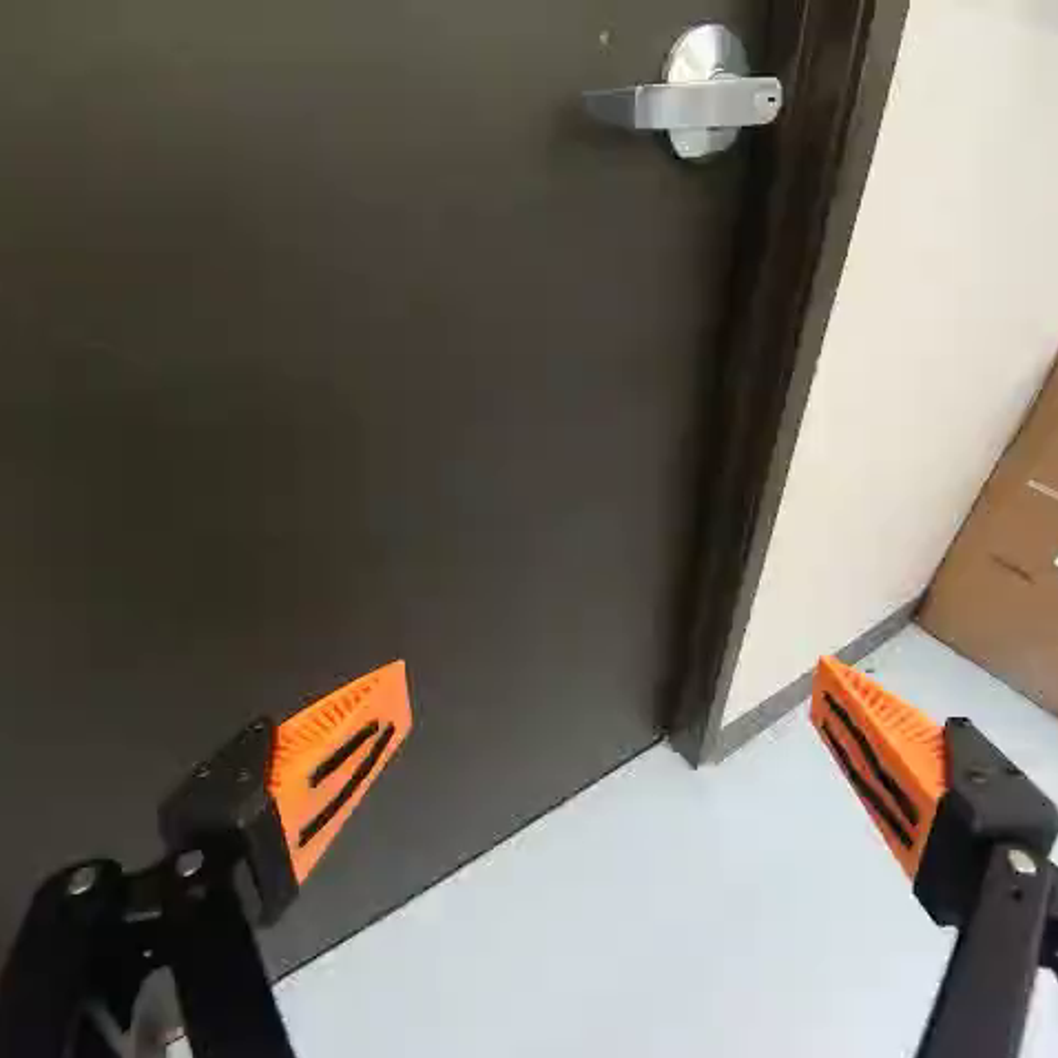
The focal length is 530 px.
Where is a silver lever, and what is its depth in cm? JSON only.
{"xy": [707, 100], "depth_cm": 34.2}
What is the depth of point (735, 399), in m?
0.572
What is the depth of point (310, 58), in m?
0.279
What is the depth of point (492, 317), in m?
0.412
